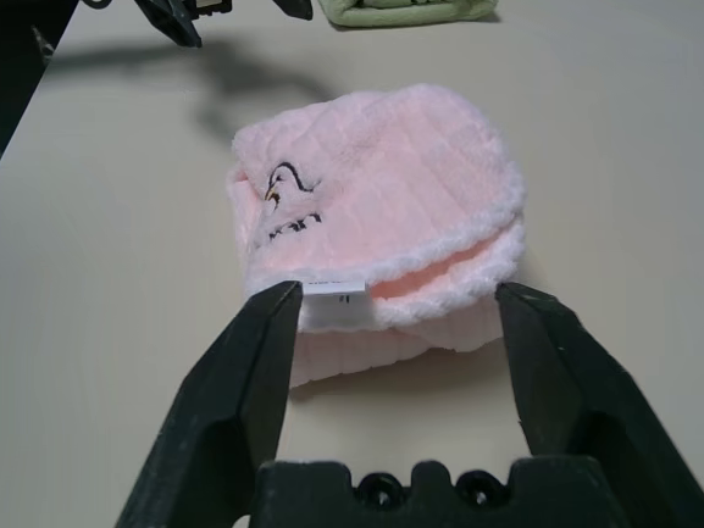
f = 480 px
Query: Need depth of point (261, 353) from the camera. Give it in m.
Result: That's 0.091 meters.
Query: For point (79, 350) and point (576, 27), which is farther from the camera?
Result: Point (576, 27) is more distant.
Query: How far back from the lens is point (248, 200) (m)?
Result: Approximately 0.248 meters.
